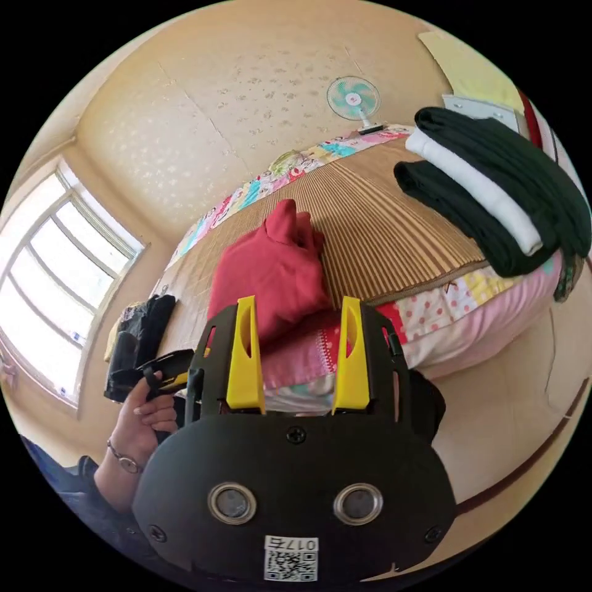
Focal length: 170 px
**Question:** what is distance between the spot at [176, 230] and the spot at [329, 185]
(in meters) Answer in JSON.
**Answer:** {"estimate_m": 2.069}

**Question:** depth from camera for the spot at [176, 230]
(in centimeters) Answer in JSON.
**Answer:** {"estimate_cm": 175.0}

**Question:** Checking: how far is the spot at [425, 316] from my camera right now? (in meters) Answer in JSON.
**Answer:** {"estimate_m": 0.194}

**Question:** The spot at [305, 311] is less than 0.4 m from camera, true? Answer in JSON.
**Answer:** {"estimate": true}

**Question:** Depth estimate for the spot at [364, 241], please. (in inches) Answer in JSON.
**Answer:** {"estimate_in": 12.3}

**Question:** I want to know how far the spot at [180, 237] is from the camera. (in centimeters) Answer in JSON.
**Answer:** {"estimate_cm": 182.8}

